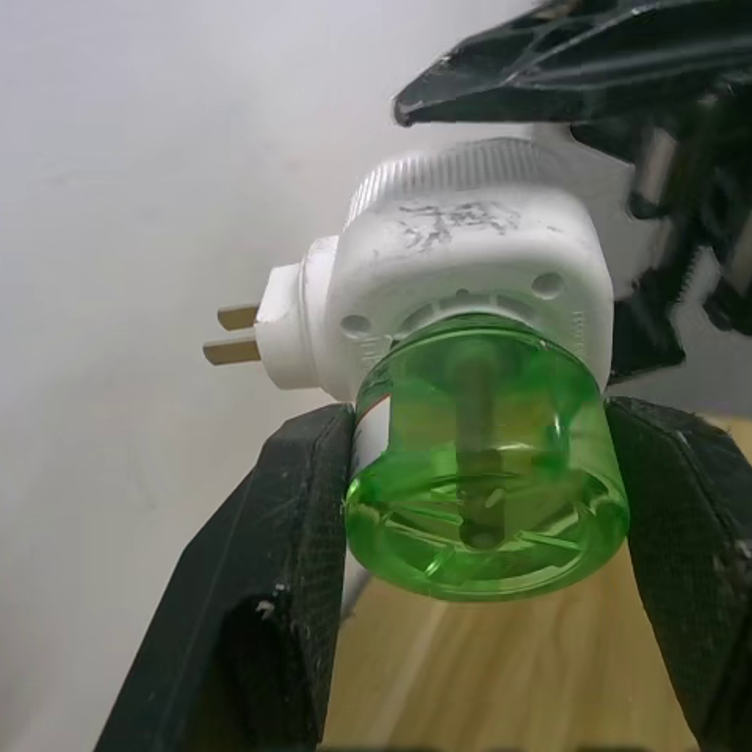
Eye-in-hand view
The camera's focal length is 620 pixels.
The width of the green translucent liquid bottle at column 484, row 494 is 0.03 m.
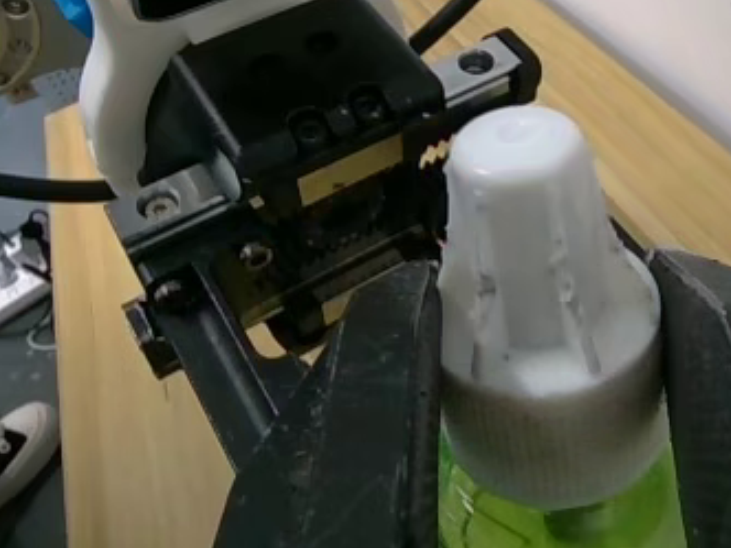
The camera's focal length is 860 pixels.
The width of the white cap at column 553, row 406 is 0.02 m.
